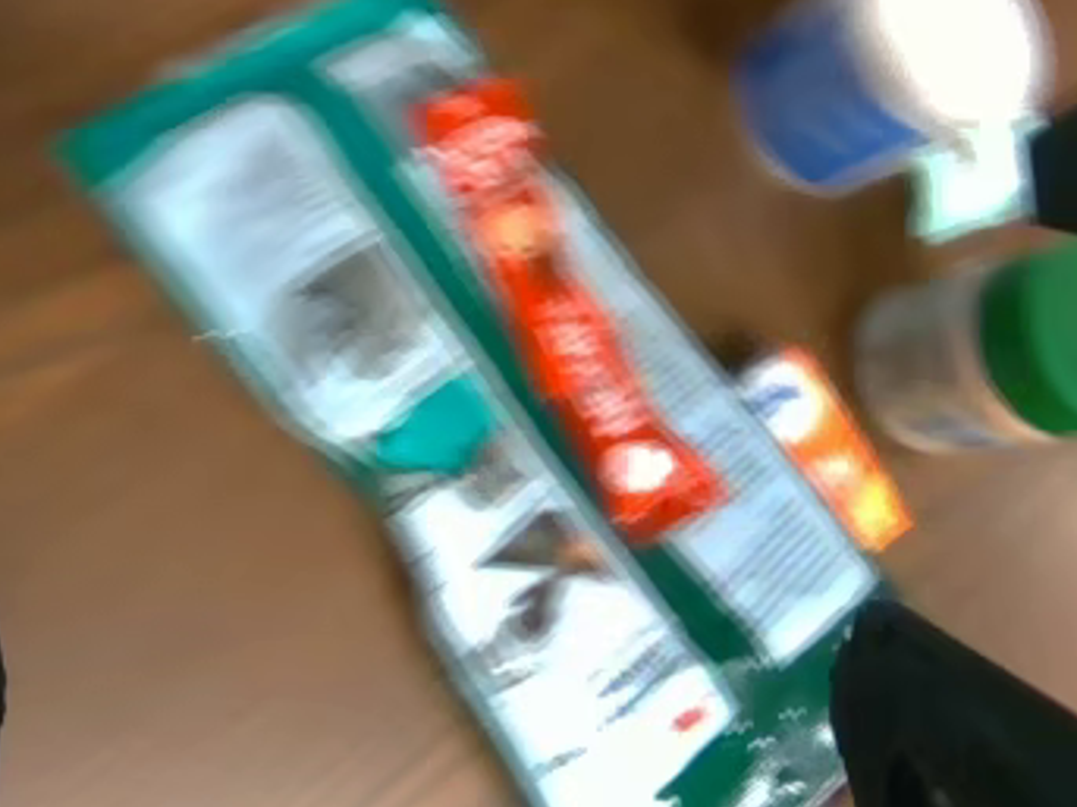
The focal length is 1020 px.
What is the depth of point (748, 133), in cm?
39.9
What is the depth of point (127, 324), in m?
0.30
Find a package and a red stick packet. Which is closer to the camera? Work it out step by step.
Package: pixel (632, 654), depth ~ 29.1 cm
Red stick packet: pixel (478, 136), depth ~ 32.9 cm
Comparison: 29.1 < 32.9
Closer to the camera: package
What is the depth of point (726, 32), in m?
0.42
